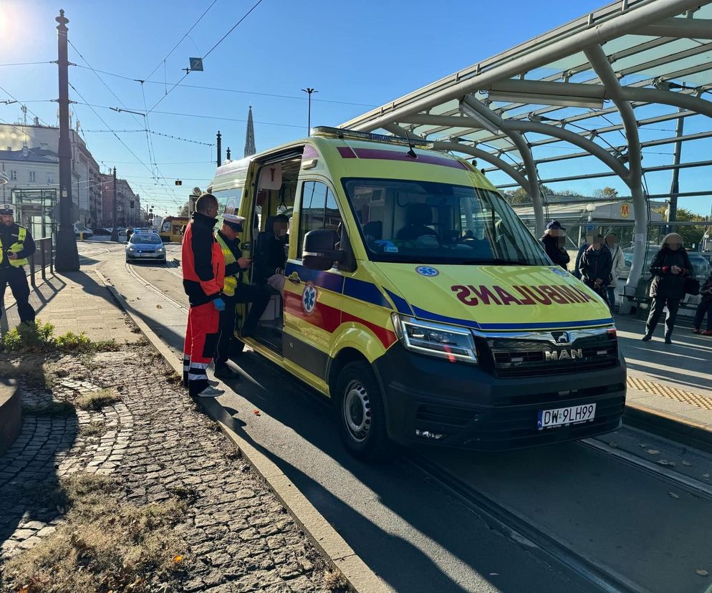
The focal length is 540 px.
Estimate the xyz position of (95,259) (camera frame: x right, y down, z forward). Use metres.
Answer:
(-13.16, -1.86, 27.23)

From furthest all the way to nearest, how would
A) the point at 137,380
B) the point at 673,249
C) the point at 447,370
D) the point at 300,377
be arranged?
the point at 673,249 > the point at 137,380 > the point at 300,377 > the point at 447,370

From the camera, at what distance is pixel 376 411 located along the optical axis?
397 cm

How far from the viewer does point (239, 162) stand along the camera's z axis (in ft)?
25.5

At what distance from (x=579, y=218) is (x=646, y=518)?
452 inches

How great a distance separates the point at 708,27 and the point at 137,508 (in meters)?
8.07

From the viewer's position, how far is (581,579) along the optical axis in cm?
297

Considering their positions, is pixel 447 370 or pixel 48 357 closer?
pixel 447 370

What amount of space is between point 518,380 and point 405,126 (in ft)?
39.9

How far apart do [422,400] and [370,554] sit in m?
1.00

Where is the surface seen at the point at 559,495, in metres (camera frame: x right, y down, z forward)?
(1.47, 1.44, 3.91)

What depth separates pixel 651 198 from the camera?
11.9m

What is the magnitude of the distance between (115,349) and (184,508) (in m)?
4.80

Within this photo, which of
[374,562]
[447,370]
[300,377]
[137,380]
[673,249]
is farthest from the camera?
[673,249]

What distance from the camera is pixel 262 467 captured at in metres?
3.82

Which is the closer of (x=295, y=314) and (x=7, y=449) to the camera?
(x=7, y=449)

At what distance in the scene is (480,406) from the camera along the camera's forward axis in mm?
3508

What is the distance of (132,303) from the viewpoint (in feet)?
40.1

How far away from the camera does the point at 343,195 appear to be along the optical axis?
4.65 metres

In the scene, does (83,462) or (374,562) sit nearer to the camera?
(374,562)

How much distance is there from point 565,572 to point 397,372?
1523 mm

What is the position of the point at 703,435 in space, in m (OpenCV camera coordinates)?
(3.12, 1.25, 4.85)

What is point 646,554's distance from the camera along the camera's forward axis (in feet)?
10.5
